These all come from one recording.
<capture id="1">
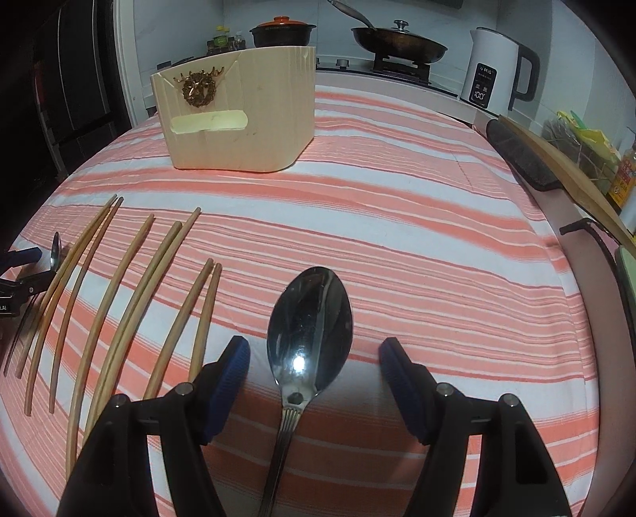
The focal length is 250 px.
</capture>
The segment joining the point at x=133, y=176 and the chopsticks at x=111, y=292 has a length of 20 cm.
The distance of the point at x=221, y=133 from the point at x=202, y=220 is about 9 cm.
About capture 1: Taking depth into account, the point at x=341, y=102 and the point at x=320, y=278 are 45 cm apart.
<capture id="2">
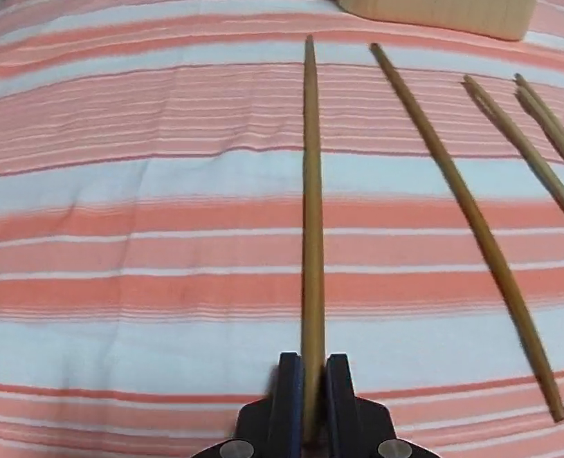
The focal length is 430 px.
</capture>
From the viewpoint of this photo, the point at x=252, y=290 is 14 cm away.
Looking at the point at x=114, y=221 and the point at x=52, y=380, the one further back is the point at x=114, y=221.
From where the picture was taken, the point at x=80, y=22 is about 29 cm away.
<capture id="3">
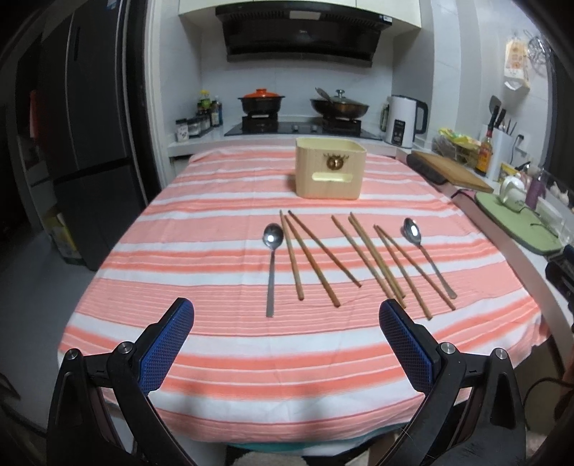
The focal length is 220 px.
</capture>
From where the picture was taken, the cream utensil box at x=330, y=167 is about 47 cm away.
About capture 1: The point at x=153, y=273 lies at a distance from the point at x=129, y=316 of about 4 cm.
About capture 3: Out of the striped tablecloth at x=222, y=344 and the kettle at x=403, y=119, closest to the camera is the striped tablecloth.
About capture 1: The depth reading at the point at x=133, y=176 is 24 cm.
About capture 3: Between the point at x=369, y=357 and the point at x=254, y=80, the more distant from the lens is the point at x=254, y=80.
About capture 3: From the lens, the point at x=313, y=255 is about 36 cm away.
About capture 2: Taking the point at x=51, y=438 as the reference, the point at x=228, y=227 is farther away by 5 cm.
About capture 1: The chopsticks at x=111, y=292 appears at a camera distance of 13 cm.
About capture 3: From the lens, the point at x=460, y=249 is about 37 cm away.
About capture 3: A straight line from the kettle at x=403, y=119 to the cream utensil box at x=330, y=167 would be 63 cm long.
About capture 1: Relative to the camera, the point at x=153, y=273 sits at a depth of 15 cm.
